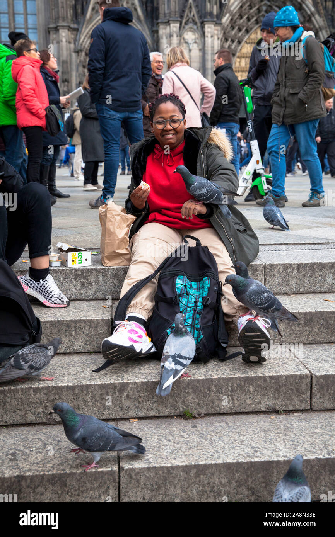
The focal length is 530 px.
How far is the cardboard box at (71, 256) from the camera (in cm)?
361.1
